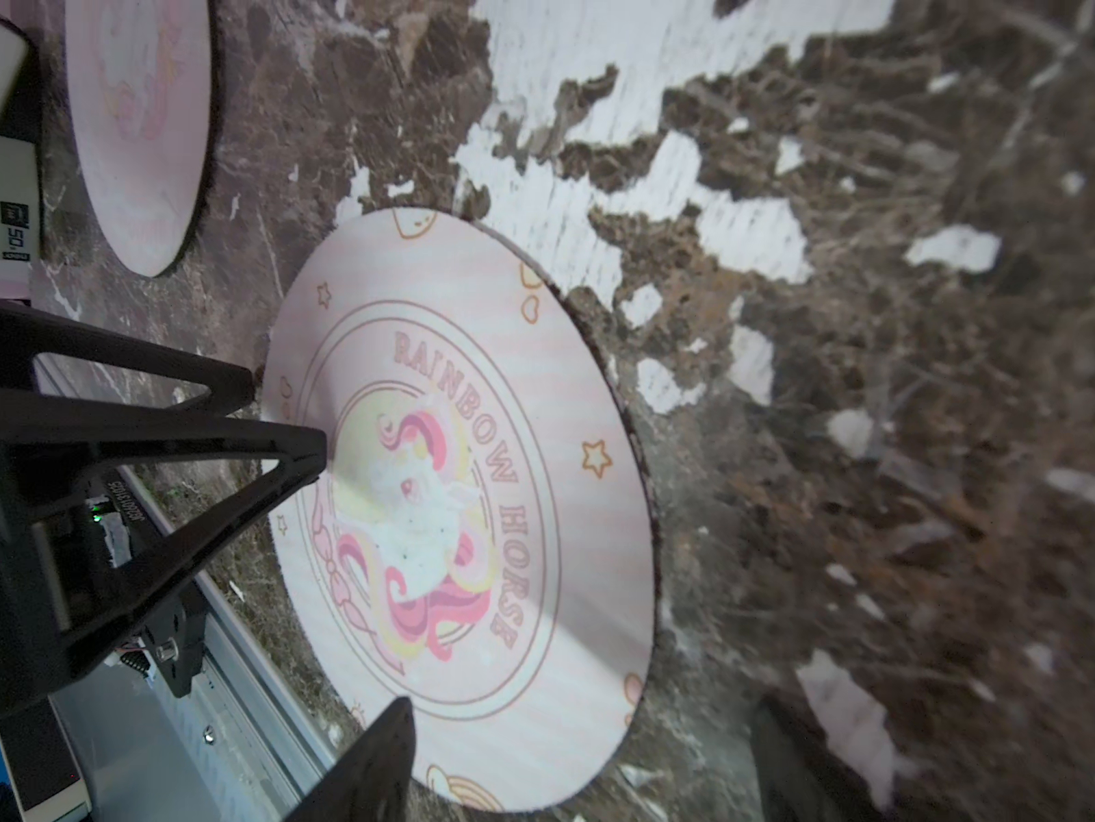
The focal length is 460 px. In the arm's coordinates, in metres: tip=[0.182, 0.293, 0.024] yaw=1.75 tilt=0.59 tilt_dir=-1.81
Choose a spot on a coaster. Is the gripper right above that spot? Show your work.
Coaster: pixel (464, 546)
Where the gripper would land: (643, 623)
Gap right in the picture ≈ -0.059 m
Gap up in the picture ≈ 0.001 m
Picture right, in the arm's axes = (cos(yaw), sin(yaw)) = (cos(1.75), sin(1.75)) = (-0.178, 0.984)
Picture up, in the arm's axes = (-sin(yaw), cos(yaw)) = (-0.984, -0.178)
Move = gap right × picture right + gap up × picture up = -0.059 × (-0.178, 0.984) + 0.001 × (-0.984, -0.178) = (0.010, -0.058) m
Goal = tip + move = (0.182, 0.293) + (0.010, -0.058) = (0.192, 0.235) m
Distance to move = √(0.010² + (-0.058)²) = 0.059 m
Lined up (within 0.02 m)? 0.059 ≥ 0.02, so no
